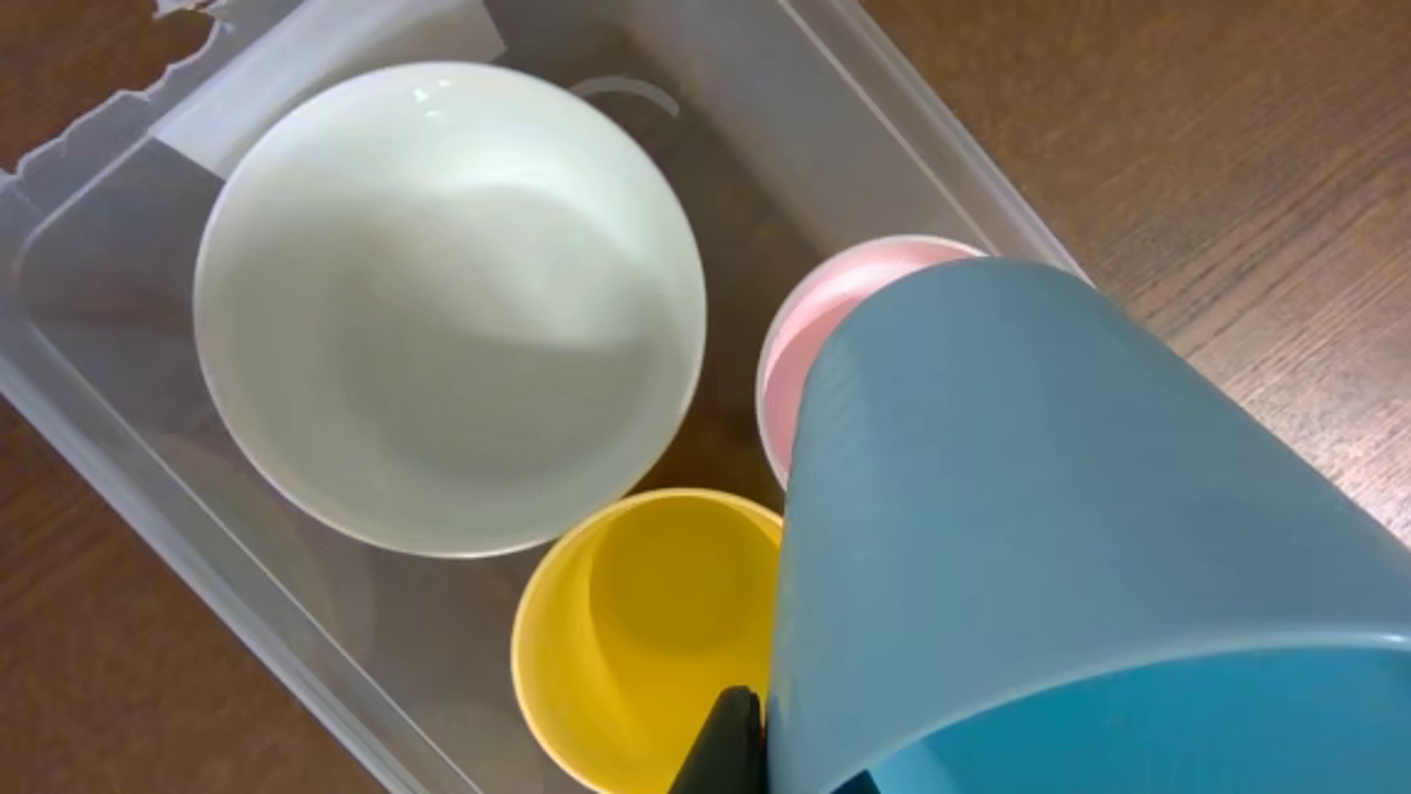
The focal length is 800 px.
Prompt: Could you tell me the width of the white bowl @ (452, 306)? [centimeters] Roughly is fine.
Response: approximately 12 centimeters

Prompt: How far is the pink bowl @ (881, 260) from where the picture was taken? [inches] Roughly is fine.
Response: approximately 7 inches

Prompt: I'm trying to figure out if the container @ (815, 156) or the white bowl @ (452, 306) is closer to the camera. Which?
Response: the white bowl

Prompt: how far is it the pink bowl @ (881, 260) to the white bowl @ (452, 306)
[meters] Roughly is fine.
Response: approximately 0.13 meters

